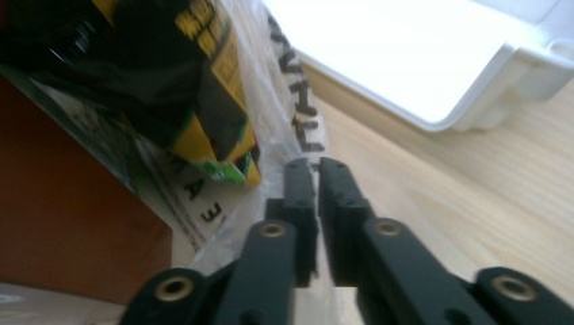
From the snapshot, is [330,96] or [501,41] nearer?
[330,96]

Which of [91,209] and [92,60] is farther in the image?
[91,209]

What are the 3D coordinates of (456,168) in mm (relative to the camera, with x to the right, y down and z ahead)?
(116, 4, 200)

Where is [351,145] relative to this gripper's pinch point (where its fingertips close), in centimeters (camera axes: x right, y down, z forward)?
(3.8, -1.9, 10.0)

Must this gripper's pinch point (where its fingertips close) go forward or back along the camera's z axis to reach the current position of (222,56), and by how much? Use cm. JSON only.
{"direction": "back", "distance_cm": 2.7}

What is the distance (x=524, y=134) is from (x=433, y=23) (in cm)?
13.5

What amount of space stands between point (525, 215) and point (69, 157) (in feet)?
0.791

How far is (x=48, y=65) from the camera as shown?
0.081 metres

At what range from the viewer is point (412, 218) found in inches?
7.20

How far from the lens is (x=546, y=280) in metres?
0.163

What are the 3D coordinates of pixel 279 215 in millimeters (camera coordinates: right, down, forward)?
(-2, 15, 81)

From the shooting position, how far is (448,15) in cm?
28.5

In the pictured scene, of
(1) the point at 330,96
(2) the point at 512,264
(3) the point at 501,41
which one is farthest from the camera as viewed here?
(3) the point at 501,41

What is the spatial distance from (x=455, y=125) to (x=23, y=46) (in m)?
0.216

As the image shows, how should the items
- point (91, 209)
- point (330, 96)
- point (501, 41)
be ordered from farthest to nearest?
point (501, 41), point (330, 96), point (91, 209)

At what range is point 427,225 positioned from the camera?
0.593ft

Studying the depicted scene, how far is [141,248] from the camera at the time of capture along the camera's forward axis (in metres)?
0.148

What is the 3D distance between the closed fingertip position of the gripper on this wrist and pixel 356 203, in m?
0.035

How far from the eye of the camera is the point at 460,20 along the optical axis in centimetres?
28.0

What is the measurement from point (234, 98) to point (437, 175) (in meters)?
0.159

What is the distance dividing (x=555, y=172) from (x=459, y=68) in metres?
0.106

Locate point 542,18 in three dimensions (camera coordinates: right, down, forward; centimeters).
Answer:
(23.4, -13.3, 26.9)

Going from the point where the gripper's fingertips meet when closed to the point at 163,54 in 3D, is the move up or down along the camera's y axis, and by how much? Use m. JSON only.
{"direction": "up", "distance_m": 0.040}

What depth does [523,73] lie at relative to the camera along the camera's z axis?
0.153m

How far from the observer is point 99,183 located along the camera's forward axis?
117 millimetres

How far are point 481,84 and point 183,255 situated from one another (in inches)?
7.63

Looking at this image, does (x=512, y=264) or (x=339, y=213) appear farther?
(x=512, y=264)
